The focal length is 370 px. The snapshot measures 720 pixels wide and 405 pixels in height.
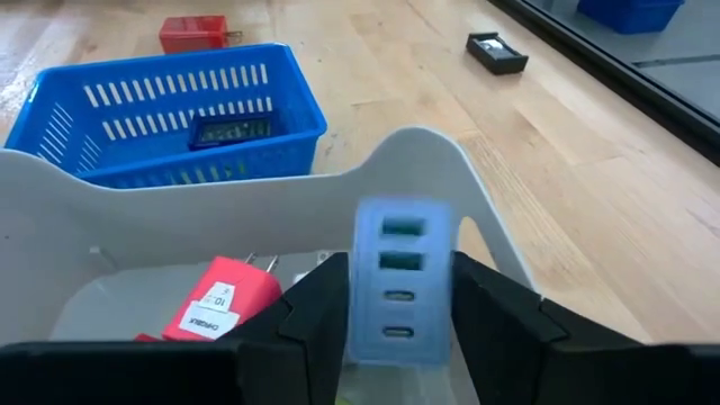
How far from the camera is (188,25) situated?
336 mm

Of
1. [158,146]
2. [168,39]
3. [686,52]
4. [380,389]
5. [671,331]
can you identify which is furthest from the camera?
[686,52]

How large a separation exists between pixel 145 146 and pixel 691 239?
14.23 inches

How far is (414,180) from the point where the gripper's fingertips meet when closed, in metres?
0.070

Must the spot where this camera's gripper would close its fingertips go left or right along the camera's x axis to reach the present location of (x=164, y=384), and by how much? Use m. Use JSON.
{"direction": "left", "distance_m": 0.030}

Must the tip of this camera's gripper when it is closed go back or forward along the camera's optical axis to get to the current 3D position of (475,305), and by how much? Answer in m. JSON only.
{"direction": "back", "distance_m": 0.026}

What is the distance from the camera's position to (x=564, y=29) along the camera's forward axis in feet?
1.276

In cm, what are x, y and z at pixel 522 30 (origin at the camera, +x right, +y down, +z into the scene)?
(19.0, -20.5, 42.4)

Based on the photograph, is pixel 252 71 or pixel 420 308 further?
pixel 252 71

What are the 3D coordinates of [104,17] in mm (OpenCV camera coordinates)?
(-288, -209, 401)

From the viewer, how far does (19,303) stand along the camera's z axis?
151 mm

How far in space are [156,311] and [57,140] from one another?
0.116 m

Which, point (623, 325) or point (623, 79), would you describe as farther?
point (623, 79)

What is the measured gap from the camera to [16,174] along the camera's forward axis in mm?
134

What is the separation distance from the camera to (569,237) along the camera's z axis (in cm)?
21.9

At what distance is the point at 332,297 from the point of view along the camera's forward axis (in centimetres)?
7.6

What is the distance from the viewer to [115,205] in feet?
0.534

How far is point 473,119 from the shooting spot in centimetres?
29.7

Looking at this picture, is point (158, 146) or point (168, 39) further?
point (168, 39)

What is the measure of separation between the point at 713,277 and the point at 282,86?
0.290m

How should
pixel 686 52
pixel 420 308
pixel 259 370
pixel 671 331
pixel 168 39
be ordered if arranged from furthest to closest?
pixel 686 52 → pixel 168 39 → pixel 671 331 → pixel 420 308 → pixel 259 370

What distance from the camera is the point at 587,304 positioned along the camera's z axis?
18.9 centimetres

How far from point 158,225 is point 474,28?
0.403m

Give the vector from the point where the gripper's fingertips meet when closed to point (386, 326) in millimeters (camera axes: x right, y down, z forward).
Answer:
(-4, 14, -13)

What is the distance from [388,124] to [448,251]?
0.206 metres

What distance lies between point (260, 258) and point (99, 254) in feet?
0.257

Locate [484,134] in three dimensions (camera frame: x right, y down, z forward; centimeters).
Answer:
(9.7, -5.5, 28.5)
